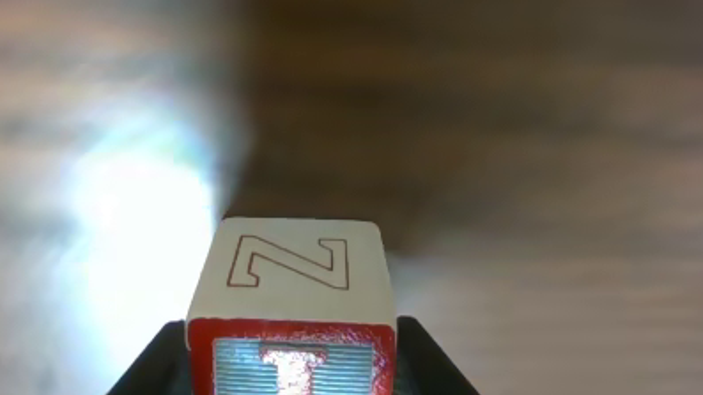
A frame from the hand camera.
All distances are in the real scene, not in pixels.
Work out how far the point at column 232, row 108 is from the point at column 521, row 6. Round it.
5 cm
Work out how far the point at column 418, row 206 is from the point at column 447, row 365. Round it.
4 cm
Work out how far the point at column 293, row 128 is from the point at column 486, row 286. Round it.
5 cm
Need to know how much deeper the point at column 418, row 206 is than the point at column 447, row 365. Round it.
3 cm
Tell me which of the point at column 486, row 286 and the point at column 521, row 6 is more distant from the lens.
the point at column 486, row 286
